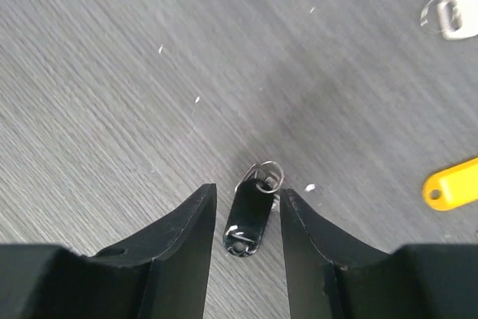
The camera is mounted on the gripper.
Question: The distance from the gripper fingertips to the silver key located at (462, 21) is what in centimeters? Format: JSON
Answer: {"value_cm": 14.1}

Question: Is the yellow-tagged key located at (475, 178) less than 9.1 cm from where the fingers end? Format: JSON
Answer: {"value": false}

